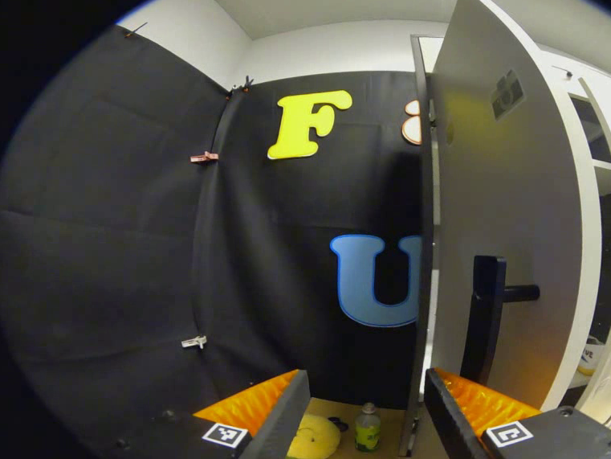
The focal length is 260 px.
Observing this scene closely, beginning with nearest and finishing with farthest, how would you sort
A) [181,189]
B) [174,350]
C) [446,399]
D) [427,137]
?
[446,399] → [427,137] → [174,350] → [181,189]

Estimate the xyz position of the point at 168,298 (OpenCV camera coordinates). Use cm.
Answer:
(-45.1, 22.8, 71.0)

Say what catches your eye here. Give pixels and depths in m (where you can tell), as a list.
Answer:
- white shoe [588, 356]
- small green bottle [366, 428]: 0.407 m
- yellow plush toy [315, 439]: 0.396 m

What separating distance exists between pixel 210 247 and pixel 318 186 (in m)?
0.435

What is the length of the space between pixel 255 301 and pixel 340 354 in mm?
347

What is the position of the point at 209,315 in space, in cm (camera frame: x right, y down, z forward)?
(-35.4, 32.4, 81.5)

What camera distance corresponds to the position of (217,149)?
93.4cm

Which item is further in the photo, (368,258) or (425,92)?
(368,258)

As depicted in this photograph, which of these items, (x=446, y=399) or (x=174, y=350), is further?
(x=174, y=350)

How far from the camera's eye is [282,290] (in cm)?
82.2

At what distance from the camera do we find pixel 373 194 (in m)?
0.758

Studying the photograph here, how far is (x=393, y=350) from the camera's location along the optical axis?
0.686m

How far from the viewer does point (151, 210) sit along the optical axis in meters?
0.689

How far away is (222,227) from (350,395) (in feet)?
2.624

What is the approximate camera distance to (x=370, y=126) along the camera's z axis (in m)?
0.789

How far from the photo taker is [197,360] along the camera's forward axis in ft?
2.443

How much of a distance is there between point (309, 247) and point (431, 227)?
1.734 feet

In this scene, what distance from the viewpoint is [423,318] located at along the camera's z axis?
301 mm
